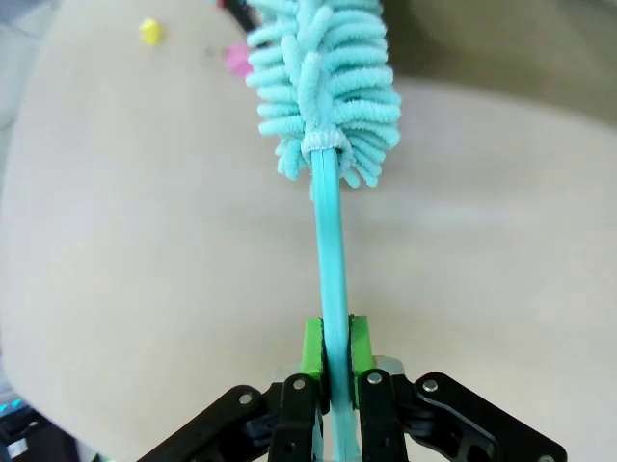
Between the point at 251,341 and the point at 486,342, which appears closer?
the point at 486,342

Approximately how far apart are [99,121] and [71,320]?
0.205 meters

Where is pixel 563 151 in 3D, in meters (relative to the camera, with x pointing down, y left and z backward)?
(-0.065, -0.188, -0.210)

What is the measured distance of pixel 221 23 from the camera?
10.45 inches

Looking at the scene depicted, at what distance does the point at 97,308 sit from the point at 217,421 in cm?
26.7

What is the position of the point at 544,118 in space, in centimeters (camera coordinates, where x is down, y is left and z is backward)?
(-9.0, -17.4, -21.3)

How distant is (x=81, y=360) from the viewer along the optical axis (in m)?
0.294

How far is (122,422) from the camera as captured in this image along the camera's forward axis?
28.4 centimetres

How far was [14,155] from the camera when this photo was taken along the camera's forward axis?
0.326 meters

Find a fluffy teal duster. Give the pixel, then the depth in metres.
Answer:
(323, 87), 0.120 metres

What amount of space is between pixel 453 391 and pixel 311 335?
5.8 centimetres

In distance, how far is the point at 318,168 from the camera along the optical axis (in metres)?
0.126

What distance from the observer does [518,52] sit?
0.215m

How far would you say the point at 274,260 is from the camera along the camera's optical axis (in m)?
0.254

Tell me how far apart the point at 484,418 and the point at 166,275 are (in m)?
0.257

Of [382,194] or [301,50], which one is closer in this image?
[301,50]

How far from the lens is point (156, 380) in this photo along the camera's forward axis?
27.5 centimetres

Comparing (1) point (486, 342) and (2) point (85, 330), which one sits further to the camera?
(2) point (85, 330)
